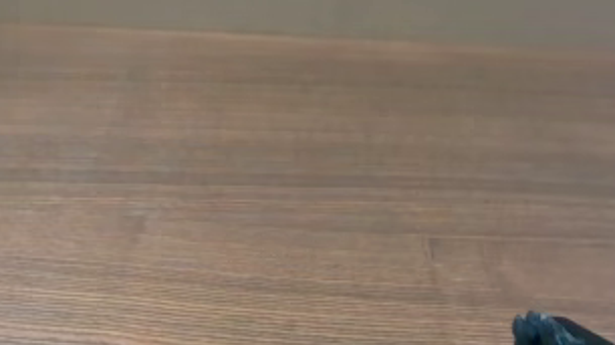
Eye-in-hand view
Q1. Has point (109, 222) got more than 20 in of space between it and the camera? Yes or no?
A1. no

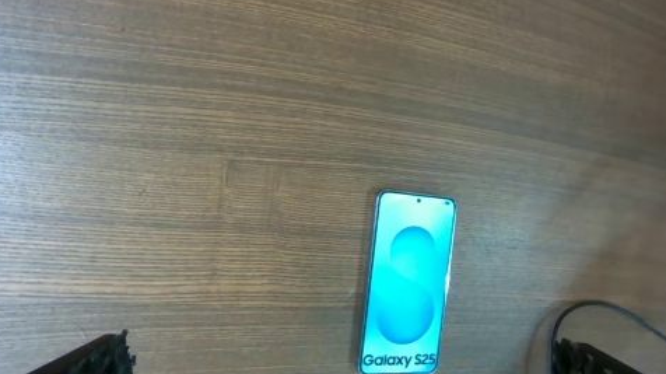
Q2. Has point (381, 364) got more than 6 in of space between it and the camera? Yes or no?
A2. yes

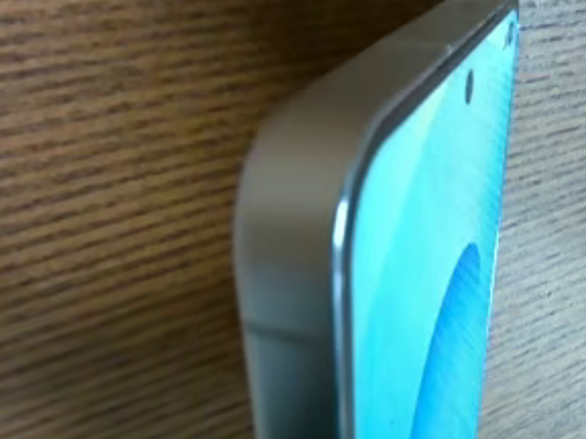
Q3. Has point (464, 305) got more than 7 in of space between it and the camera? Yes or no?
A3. no

